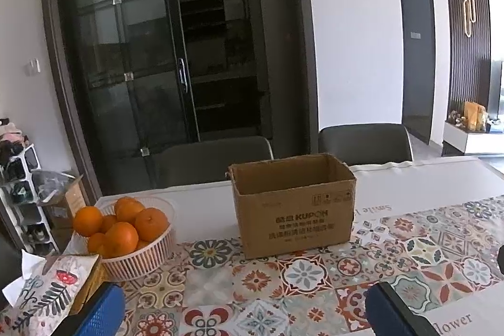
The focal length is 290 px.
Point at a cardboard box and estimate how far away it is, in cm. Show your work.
Location: (291, 203)
Edge pixels: (236, 212), (354, 195)
Apparent span = sqrt((354 - 236)^2 + (212 - 195)^2) = 119 px
Real span: about 22.9 cm
Depth = focal length * real span / apparent span = 290 * 22.9 / 119 = 55.8 cm
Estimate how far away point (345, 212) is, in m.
0.55
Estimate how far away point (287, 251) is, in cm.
58.7
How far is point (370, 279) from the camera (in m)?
0.50
